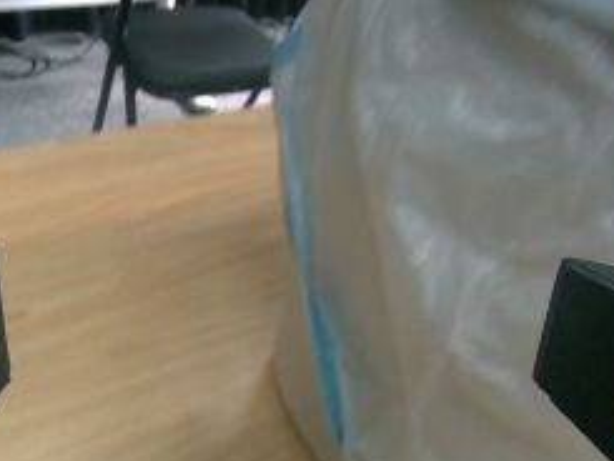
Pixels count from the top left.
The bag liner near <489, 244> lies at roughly 160 mm from the camera.
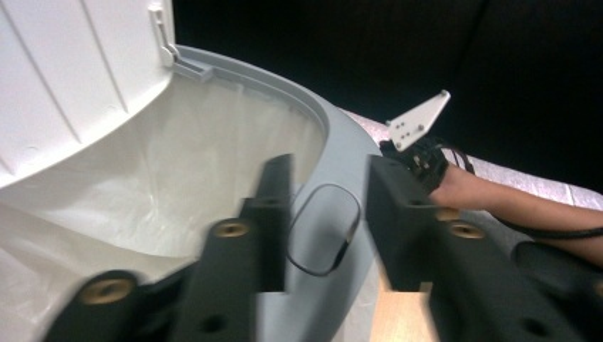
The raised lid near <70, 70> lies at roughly 156 mm from the camera.
